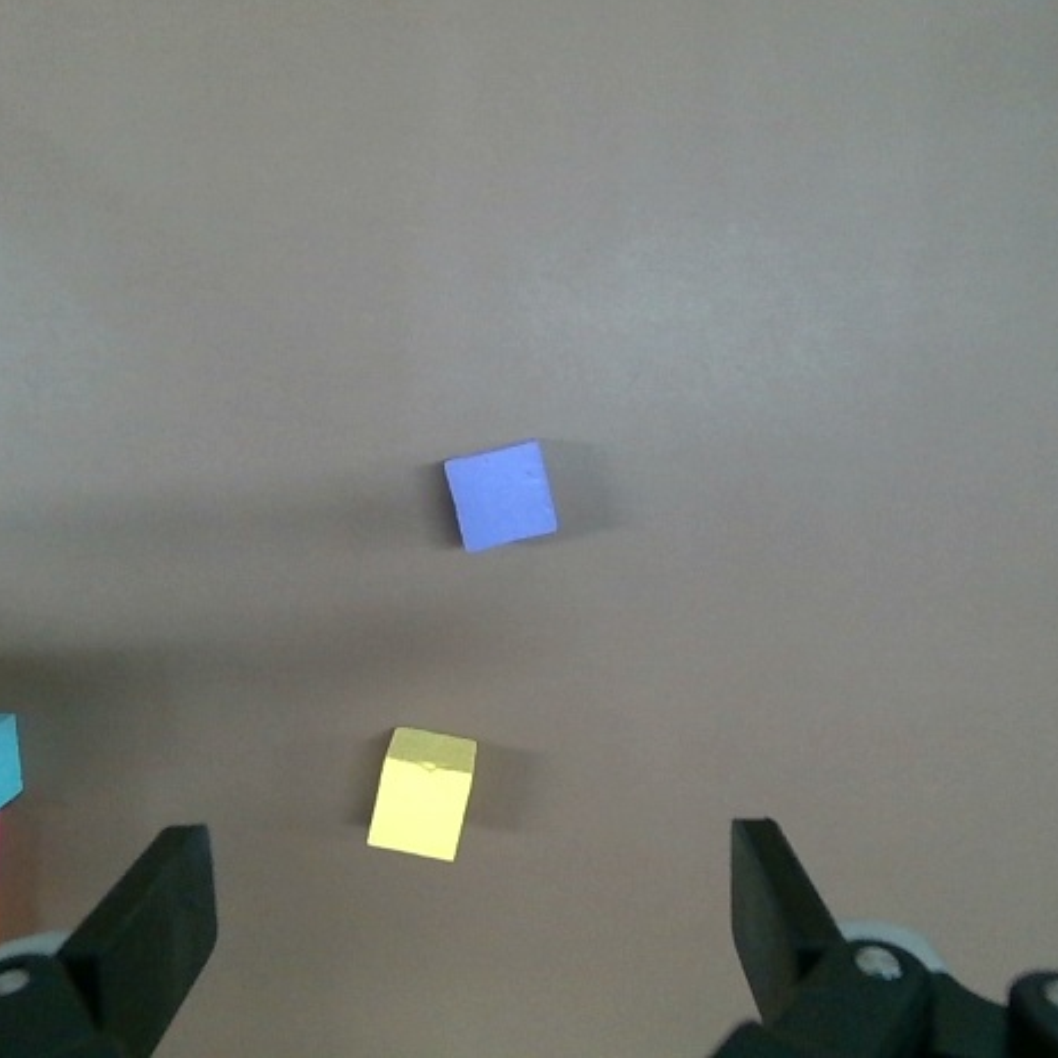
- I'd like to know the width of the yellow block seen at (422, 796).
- 5.6 centimetres
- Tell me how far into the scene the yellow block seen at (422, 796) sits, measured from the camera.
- 57.5 centimetres
